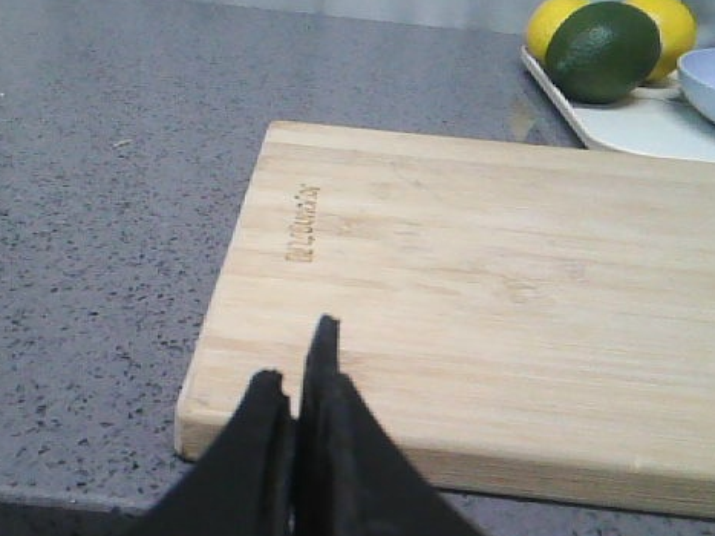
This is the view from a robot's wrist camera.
3D distance between the surface at <233, 305> and the surface at <561, 83> (centimeters):
37
Euclidean the surface at <464, 293>–the surface at <662, 245> (centimeters):
10
the surface at <535, 176> camera distance (centimeters):
37
closest between the surface at <178, 259> and the surface at <561, 83>:
surface at <178, 259>
nearest to cam (the surface at <662, 245>|the surface at <464, 293>):
surface at <464, 293>
3D distance between the surface at <355, 331> and the surface at <178, 259> (centimeters):
9
